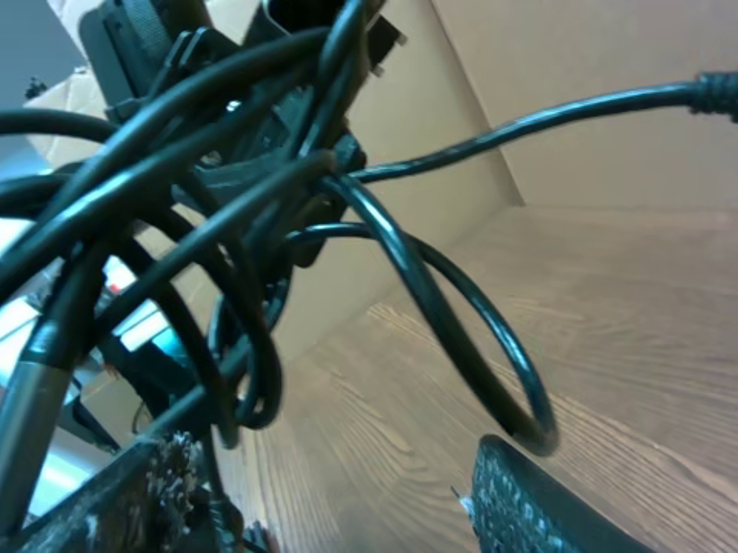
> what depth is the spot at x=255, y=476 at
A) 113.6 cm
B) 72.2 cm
B
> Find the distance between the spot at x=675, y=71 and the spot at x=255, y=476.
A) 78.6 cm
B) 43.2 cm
A
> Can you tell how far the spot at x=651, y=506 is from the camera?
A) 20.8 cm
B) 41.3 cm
B
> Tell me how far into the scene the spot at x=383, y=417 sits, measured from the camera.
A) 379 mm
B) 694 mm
B
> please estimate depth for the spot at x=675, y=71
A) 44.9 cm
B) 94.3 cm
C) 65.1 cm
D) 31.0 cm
C
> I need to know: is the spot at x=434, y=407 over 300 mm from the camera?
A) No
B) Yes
B
